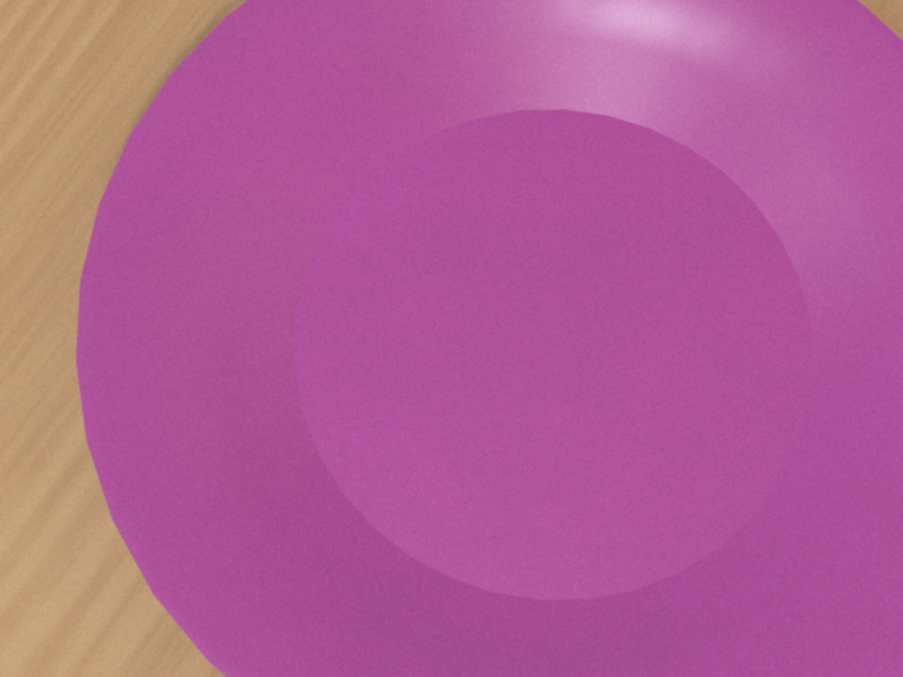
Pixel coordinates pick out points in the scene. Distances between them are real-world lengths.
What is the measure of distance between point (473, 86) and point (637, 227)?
45 mm

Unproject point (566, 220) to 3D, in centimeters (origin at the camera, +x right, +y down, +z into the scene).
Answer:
(2.3, -2.4, 33.2)

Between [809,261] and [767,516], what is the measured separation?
53mm

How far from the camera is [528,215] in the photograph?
332 millimetres

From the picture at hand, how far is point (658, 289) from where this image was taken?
12.88 inches

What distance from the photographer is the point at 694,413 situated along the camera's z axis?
319 millimetres

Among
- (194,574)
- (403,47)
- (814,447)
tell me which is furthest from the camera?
(403,47)

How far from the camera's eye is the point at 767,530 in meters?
0.310

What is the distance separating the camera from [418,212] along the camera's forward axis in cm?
33.2

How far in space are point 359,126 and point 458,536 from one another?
3.40 inches

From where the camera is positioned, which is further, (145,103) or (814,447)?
(145,103)

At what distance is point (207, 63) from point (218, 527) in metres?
0.092

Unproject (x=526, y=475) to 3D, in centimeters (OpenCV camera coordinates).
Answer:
(1.4, 2.6, 31.4)

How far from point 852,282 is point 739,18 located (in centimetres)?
5.8

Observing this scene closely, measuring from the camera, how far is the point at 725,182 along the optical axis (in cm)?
33.5

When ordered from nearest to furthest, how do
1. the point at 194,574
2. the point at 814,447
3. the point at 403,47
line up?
the point at 194,574 → the point at 814,447 → the point at 403,47

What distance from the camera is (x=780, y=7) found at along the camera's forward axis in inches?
13.06

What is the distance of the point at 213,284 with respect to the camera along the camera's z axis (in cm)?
31.9

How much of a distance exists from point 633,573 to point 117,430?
0.099 meters

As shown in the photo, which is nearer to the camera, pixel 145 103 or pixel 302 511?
pixel 302 511

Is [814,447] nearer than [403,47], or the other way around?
[814,447]

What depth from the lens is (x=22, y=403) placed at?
323 mm

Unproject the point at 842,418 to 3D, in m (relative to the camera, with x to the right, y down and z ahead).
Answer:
(0.075, 0.015, 0.316)
